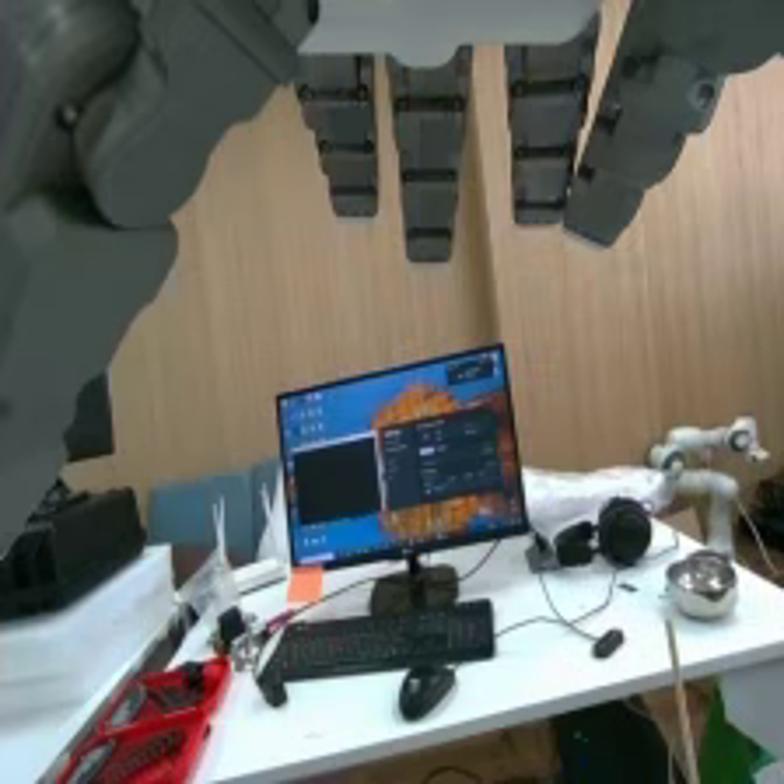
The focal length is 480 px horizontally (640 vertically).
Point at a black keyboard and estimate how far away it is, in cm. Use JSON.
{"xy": [460, 631], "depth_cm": 90.5}
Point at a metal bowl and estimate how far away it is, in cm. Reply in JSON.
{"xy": [705, 586], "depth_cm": 81.5}
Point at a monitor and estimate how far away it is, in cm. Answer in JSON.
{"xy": [411, 460], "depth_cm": 110.3}
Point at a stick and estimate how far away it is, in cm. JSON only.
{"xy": [687, 740], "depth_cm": 36.3}
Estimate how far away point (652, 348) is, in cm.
266.6
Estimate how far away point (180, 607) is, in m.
1.328
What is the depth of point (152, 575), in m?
1.237
